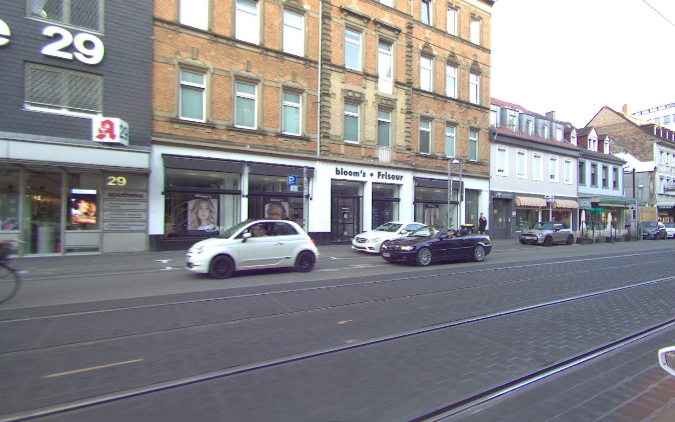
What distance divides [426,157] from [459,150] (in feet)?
10.1

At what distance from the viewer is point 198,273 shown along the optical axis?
9.22m

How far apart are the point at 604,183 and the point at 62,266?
4214 cm

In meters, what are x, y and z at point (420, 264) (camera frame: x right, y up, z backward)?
(2.55, -1.54, -10.92)

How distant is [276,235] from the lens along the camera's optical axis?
30.9ft

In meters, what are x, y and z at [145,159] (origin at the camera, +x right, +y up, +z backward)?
(-6.89, 1.83, -12.26)

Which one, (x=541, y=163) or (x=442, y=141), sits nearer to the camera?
(x=442, y=141)

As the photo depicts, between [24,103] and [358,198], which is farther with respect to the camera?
[358,198]

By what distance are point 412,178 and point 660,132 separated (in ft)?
140

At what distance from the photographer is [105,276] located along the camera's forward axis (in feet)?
28.6

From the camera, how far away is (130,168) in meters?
12.0

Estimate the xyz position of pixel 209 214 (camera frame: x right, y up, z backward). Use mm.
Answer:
(-5850, -51, -15439)

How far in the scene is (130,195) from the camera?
13357 mm

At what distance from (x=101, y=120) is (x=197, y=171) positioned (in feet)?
13.8

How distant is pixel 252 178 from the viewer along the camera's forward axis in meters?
17.4

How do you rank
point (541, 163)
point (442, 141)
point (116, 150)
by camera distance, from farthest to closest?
1. point (541, 163)
2. point (442, 141)
3. point (116, 150)

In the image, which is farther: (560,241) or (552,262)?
(560,241)

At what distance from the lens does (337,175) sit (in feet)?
59.2

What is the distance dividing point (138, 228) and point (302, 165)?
271 inches

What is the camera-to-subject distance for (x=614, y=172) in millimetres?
35473

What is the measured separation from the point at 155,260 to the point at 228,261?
4226 mm

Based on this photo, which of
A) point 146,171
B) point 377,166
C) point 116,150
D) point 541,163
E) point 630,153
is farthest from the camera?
point 630,153

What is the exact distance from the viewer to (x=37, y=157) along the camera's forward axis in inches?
423
